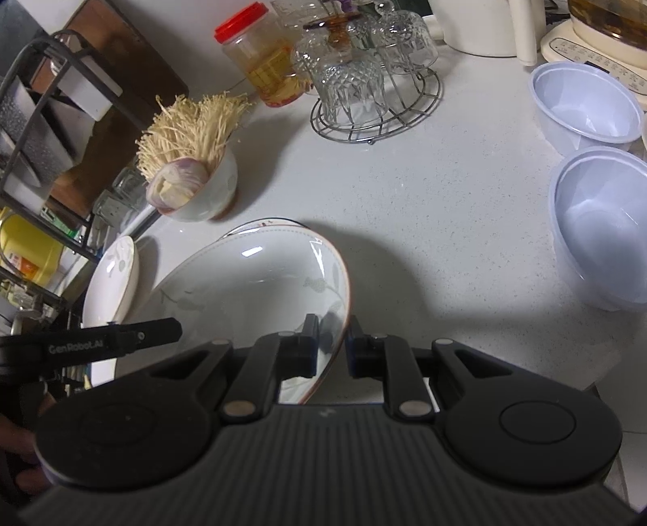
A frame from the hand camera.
Distance to the surface at x=419, y=141 exceeds distance to the surface at x=329, y=29 by how much?
Taking the surface at x=329, y=29 as the reference, the surface at x=419, y=141 is farther away by 59 mm.
Quick one: depth of the surface at x=486, y=207?
The distance between the lens and the surface at x=486, y=207 is 215 mm.
What is the range offset of the surface at x=295, y=122 behind the surface at x=513, y=136?
The offset in depth of the surface at x=295, y=122 relative to the surface at x=513, y=136 is 165 mm.
Work out how far the surface at x=512, y=55 is from the camera's viewpoint.
The z-distance from the camera to the surface at x=512, y=55 is 272 mm.
